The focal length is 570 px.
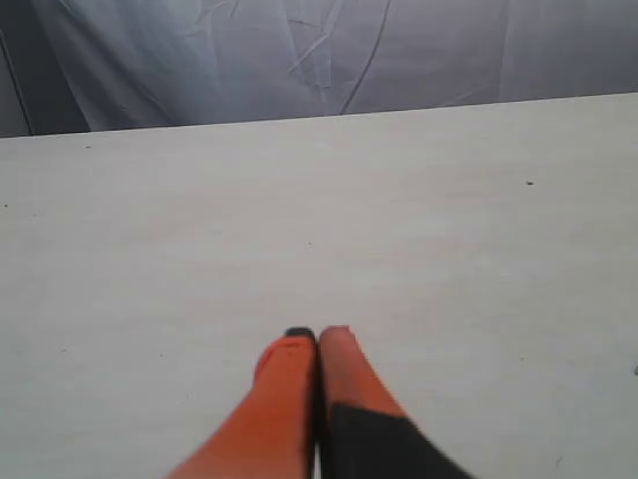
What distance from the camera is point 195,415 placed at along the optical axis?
0.327 m

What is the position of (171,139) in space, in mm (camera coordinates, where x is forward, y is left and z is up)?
(641, 167, 114)

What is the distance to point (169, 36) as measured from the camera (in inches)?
30.10

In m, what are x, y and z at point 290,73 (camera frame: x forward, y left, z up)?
(0.779, 0.040, 0.230)

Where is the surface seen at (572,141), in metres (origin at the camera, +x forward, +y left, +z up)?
(0.604, -0.267, 0.103)

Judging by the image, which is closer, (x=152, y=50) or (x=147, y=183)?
(x=147, y=183)

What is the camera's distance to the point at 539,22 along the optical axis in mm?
759

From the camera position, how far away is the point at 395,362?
1.165 feet

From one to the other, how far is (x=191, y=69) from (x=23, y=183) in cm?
31.1

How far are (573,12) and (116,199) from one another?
63.0 cm

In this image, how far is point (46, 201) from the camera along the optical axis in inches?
20.92

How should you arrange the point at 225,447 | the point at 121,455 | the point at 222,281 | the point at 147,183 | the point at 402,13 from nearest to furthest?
the point at 225,447 → the point at 121,455 → the point at 222,281 → the point at 147,183 → the point at 402,13

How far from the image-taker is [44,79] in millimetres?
918

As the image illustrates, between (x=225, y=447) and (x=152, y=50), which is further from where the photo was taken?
(x=152, y=50)

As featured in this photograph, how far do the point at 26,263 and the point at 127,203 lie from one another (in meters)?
0.105

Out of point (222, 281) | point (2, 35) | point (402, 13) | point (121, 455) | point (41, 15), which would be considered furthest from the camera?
point (2, 35)

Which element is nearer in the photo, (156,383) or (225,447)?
(225,447)

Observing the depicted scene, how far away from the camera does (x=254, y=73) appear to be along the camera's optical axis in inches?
30.64

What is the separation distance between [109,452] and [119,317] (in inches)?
4.30

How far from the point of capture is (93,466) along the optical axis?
0.304 meters

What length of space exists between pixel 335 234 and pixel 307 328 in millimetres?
113

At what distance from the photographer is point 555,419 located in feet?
1.047

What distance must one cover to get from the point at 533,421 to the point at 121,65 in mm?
743
